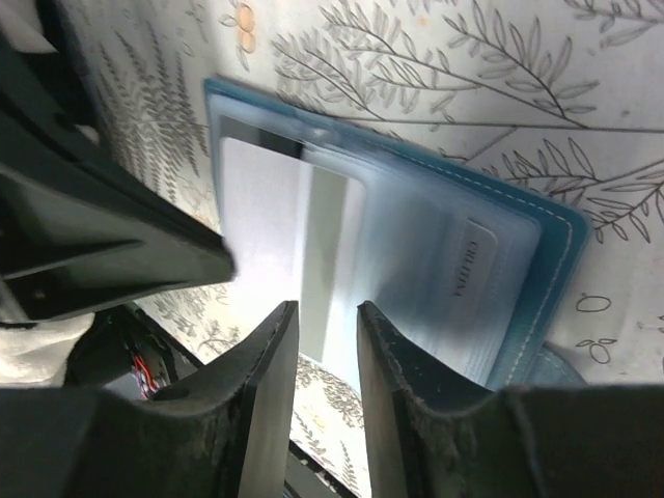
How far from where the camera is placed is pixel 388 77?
13.0 cm

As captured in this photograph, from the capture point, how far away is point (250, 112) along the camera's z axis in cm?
17.0

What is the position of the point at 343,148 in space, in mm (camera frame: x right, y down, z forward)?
(4, -32, 144)

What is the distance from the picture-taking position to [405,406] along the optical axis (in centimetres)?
6.4

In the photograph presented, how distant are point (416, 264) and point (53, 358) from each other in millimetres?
212

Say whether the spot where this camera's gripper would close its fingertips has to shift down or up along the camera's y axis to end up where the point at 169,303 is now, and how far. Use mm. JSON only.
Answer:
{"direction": "down", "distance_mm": 23}

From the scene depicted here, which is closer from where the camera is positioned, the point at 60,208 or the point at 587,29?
the point at 587,29

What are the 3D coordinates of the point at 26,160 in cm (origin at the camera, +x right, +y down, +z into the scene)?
(-9.6, -2.8, 13.9)

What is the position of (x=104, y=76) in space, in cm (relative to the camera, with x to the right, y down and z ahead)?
(-14.3, -10.9, 28.0)

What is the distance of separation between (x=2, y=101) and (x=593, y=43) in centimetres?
16.8

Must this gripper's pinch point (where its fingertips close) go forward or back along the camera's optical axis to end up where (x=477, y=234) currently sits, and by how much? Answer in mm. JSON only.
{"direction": "back", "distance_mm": 29}

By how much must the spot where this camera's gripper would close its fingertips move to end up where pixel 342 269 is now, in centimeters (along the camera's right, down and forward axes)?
(0.6, -1.3, 1.1)

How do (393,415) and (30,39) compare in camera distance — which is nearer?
(393,415)

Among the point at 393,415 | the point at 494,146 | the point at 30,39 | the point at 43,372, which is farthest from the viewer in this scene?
the point at 30,39

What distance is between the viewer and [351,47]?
136 millimetres

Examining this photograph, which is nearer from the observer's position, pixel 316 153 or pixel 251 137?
pixel 316 153

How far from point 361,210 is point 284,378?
0.198 ft

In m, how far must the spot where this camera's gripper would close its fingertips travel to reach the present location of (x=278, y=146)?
0.061

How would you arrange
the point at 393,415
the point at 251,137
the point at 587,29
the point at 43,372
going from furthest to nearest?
1. the point at 43,372
2. the point at 251,137
3. the point at 587,29
4. the point at 393,415

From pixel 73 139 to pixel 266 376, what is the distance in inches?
5.00

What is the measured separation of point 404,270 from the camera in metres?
0.141

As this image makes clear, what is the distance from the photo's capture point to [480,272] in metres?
0.123

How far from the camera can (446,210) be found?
0.124 meters

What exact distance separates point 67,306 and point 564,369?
0.566 feet

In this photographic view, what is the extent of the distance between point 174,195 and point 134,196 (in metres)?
0.108

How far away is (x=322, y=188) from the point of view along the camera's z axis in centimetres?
15.4

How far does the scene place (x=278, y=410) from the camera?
9.7 cm
